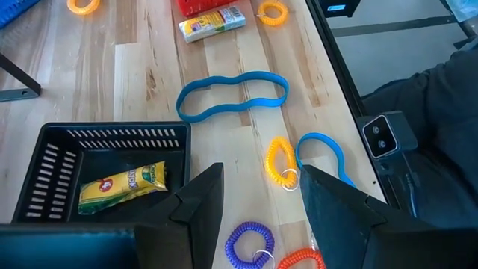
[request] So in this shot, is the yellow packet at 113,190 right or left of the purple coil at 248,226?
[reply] Left.
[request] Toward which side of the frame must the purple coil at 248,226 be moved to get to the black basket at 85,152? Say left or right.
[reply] Left.
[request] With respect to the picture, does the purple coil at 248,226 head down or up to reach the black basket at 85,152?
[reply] Up.
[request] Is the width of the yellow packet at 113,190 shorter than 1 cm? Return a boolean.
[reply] False
